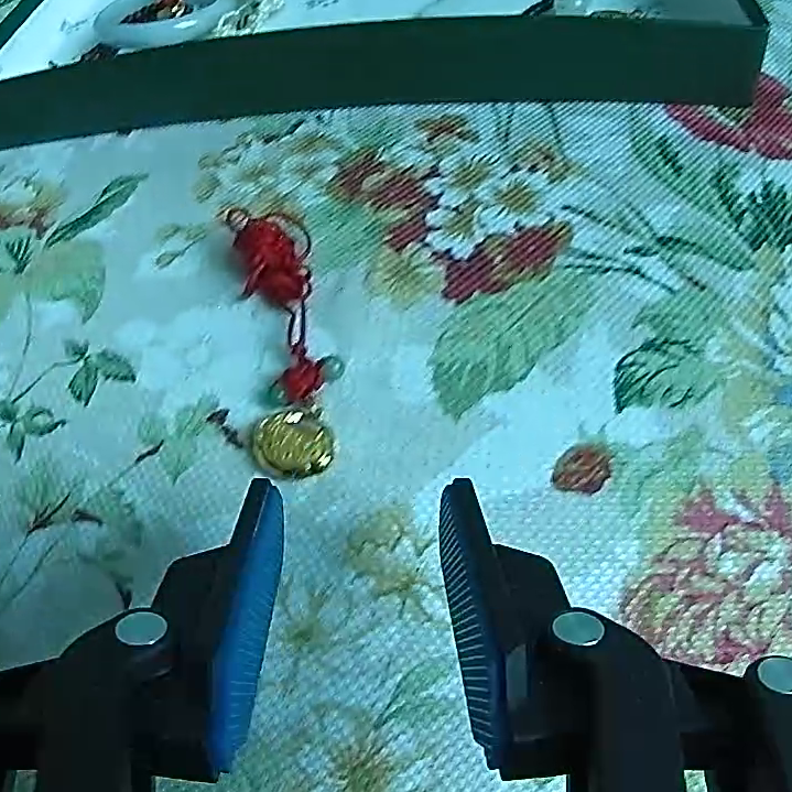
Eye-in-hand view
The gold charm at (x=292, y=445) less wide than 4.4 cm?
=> Yes.
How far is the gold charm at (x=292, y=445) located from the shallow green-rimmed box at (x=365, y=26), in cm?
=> 13.8 cm.
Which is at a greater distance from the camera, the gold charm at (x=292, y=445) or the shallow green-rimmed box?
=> The shallow green-rimmed box.
